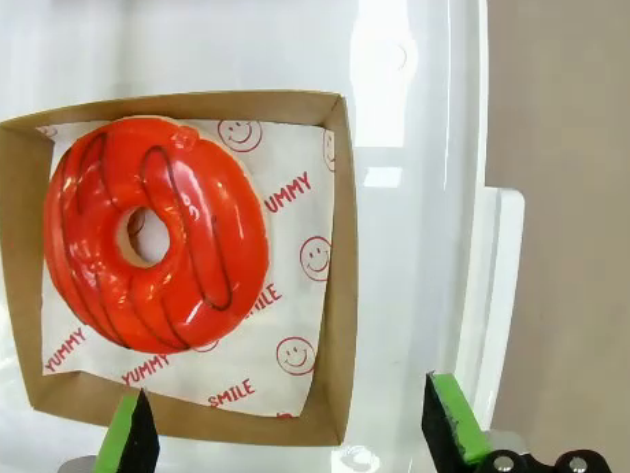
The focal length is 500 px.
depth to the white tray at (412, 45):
18 cm
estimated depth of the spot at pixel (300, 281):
20 cm
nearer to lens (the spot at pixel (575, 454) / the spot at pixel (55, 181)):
The spot at pixel (575, 454)
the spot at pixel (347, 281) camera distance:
18 cm
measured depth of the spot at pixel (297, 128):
19 cm
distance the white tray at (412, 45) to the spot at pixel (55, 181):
15 cm
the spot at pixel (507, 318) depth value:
18 cm
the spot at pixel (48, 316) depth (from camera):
20 cm
